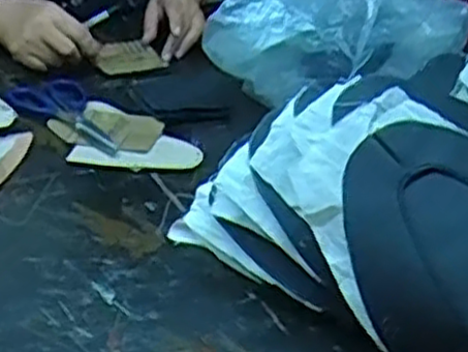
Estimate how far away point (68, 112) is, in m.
0.835
